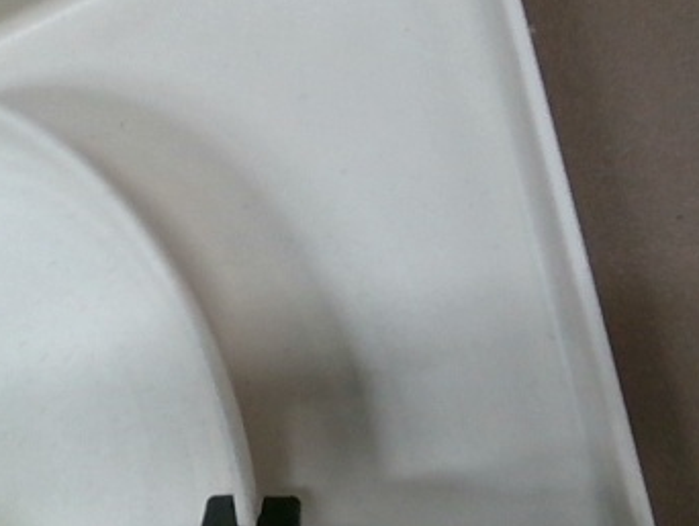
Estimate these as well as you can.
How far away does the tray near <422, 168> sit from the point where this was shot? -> 16.1cm.
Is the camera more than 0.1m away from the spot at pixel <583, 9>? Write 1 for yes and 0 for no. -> 1
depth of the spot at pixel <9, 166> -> 18.5cm.
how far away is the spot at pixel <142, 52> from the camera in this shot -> 18.4cm.
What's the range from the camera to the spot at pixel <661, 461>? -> 14.8cm.
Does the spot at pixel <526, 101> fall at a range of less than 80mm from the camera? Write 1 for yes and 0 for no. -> 0
